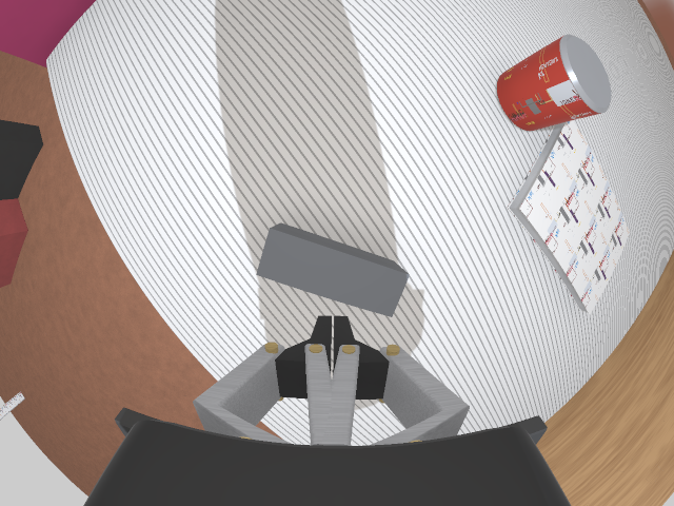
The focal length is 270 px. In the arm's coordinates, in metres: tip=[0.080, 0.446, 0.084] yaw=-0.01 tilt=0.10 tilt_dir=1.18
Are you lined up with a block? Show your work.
Block: at (332, 270)
Where the gripper would land: (329, 280)
Gap right in the image ≈ 0.003 m
Gap up in the image ≈ 0.008 m
Image right, in the arm's axes = (cos(yaw), sin(yaw)) = (cos(-0.01), sin(-0.01)) = (1.000, -0.010)
Image up, in the arm's axes = (-sin(yaw), cos(yaw)) = (0.010, 1.000)
Move = gap right × image right + gap up × image up = 0.003 × (1.000, -0.010) + 0.008 × (0.010, 1.000) = (0.003, 0.008) m
Target = tip + move = (0.080, 0.446) + (0.003, 0.008) = (0.083, 0.454) m
Distance to move = √(0.003² + 0.008²) = 0.009 m
Lined up (within 0.02 m)? 0.009 < 0.02, so yes
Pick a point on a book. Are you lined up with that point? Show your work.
Book: at (572, 214)
Where the gripper would land: (329, 280)
Gap right in the image ≈ 0.278 m
Gap up in the image ≈ 0.065 m
Image right, in the arm's axes = (cos(yaw), sin(yaw)) = (cos(-0.01), sin(-0.01)) = (1.000, -0.010)
Image up, in the arm's axes = (-sin(yaw), cos(yaw)) = (0.010, 1.000)
Move = gap right × image right + gap up × image up = 0.278 × (1.000, -0.010) + 0.065 × (0.010, 1.000) = (0.279, 0.062) m
Target = tip + move = (0.080, 0.446) + (0.279, 0.062) = (0.359, 0.508) m
Distance to move = √(0.279² + 0.062²) = 0.286 m
Lined up (within 0.02 m)? 0.286 ≥ 0.02, so no
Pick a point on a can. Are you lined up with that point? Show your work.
Can: at (555, 85)
Where the gripper would land: (329, 280)
Gap right in the image ≈ 0.179 m
Gap up in the image ≈ 0.170 m
Image right, in the arm's axes = (cos(yaw), sin(yaw)) = (cos(-0.01), sin(-0.01)) = (1.000, -0.010)
Image up, in the arm's axes = (-sin(yaw), cos(yaw)) = (0.010, 1.000)
Move = gap right × image right + gap up × image up = 0.179 × (1.000, -0.010) + 0.170 × (0.010, 1.000) = (0.181, 0.168) m
Target = tip + move = (0.080, 0.446) + (0.181, 0.168) = (0.261, 0.614) m
Distance to move = √(0.181² + 0.168²) = 0.247 m
Lined up (within 0.02 m)? 0.247 ≥ 0.02, so no
